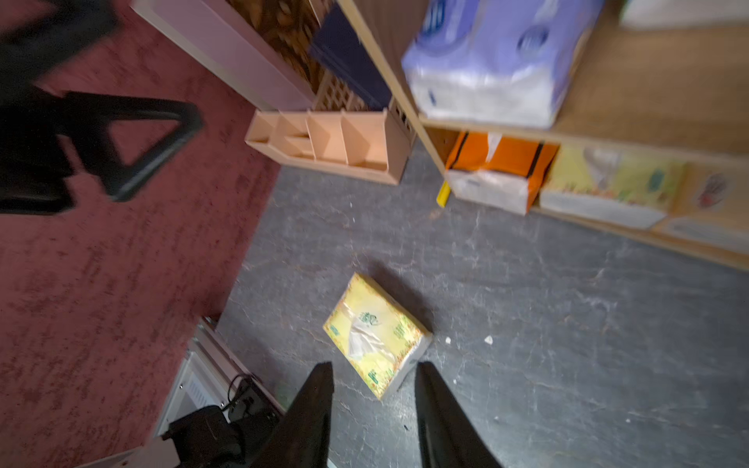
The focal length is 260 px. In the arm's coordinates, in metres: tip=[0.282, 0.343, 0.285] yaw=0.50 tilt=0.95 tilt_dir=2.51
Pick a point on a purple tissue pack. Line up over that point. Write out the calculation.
Purple tissue pack: pixel (498, 60)
Spot straight below the gripper: (487, 351)
Offset right in the picture ≈ 0.062 m
Offset up in the picture ≈ 0.157 m
Picture right, in the arm's axes = (cos(yaw), sin(yaw)) = (cos(0.50), sin(0.50)) = (0.878, 0.479)
Picture up, in the arm's axes = (-sin(yaw), cos(yaw)) = (-0.479, 0.878)
Move = offset right × picture right + offset up × picture up = 0.062 × (0.878, 0.479) + 0.157 × (-0.479, 0.878) = (-0.021, 0.168) m
Goal = tip + move = (0.282, 0.343) + (-0.021, 0.168) = (0.261, 0.511) m
Distance to move = √((-0.021)² + 0.168²) = 0.169 m
Already lined up (within 0.02 m)? 0.169 ≥ 0.02, so no
